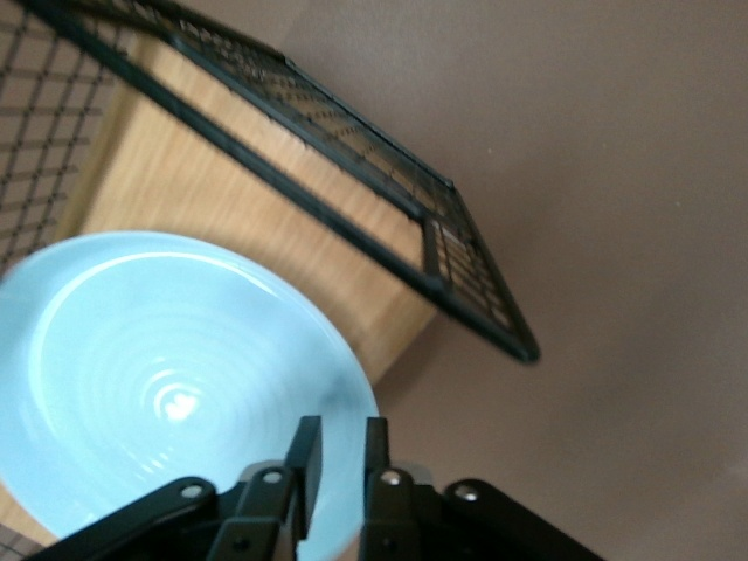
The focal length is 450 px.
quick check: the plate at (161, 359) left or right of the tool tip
Left, no doubt.
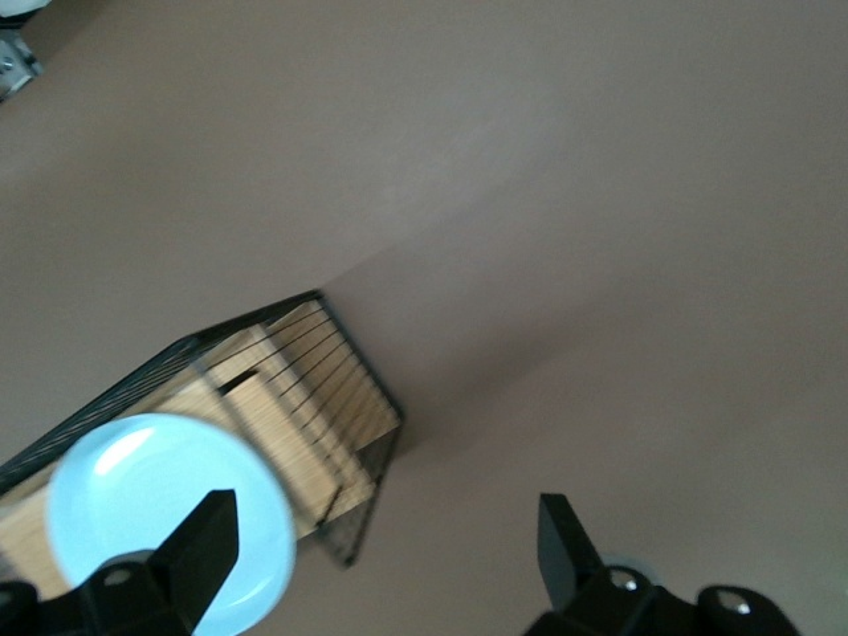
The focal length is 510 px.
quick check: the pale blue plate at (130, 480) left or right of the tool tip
Left, no doubt.
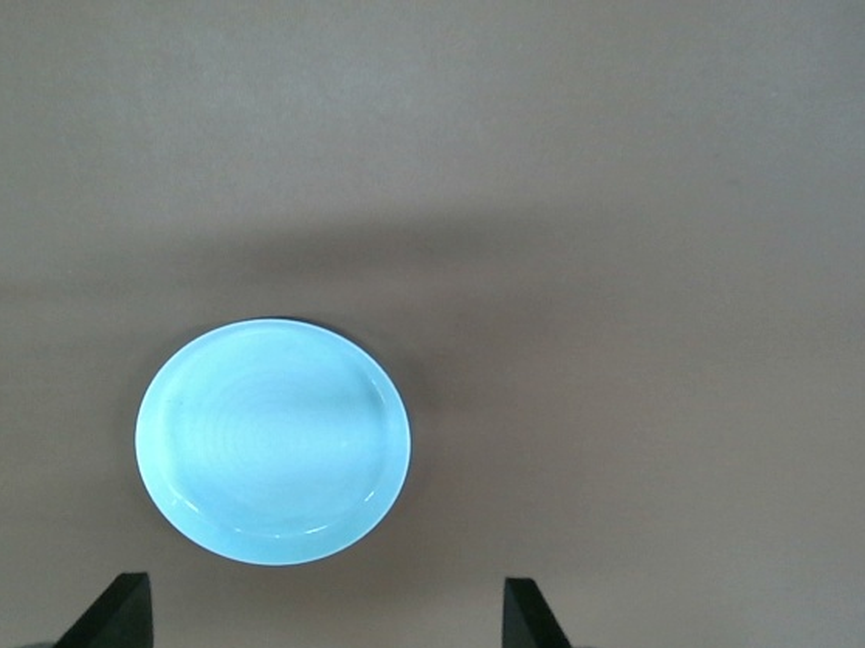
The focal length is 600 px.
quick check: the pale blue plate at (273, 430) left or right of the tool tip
Left, no doubt.
